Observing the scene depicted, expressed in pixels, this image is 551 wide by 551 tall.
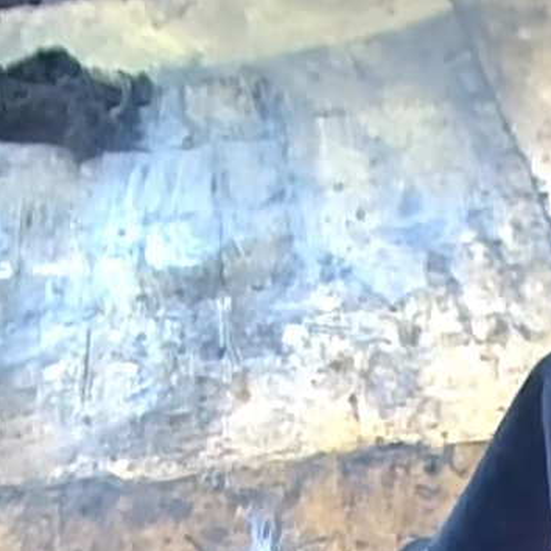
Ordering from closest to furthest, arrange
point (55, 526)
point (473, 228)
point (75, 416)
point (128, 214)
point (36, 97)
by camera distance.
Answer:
1. point (55, 526)
2. point (75, 416)
3. point (473, 228)
4. point (128, 214)
5. point (36, 97)

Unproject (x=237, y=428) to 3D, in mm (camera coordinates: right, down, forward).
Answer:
(-40, 160, 922)

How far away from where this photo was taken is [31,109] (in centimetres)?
136.1

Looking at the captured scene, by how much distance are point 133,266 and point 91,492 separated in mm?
320

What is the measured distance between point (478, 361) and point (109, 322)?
0.43 metres

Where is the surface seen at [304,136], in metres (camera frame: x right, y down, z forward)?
(0.041, -0.198, 1.270)

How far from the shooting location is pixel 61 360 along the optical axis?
3.354ft

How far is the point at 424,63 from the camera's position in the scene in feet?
4.42

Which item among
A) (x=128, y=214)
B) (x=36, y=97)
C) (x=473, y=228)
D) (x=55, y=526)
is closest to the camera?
(x=55, y=526)

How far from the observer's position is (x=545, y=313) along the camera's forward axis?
970 mm

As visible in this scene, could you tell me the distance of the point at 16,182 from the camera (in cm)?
126.4

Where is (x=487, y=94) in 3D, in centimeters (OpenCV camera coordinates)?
(30.6, -26.1, 128.3)

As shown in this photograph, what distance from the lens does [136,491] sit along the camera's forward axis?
0.89m

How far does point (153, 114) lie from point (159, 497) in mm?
655

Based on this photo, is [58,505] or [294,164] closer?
[58,505]

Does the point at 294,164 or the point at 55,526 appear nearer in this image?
the point at 55,526

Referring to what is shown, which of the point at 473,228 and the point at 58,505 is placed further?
the point at 473,228

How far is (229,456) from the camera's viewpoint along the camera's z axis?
2.948 ft

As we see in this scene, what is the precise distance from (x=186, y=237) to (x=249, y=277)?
0.400 ft

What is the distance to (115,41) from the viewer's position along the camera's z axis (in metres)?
1.57

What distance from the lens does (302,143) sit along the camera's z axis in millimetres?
1251

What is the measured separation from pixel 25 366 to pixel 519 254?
0.59 m

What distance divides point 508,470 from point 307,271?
0.60 m
